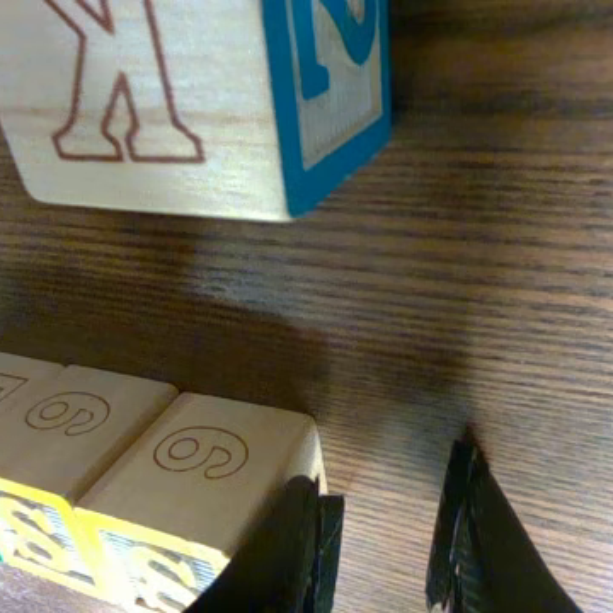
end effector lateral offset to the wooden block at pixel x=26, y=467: Left 58 mm
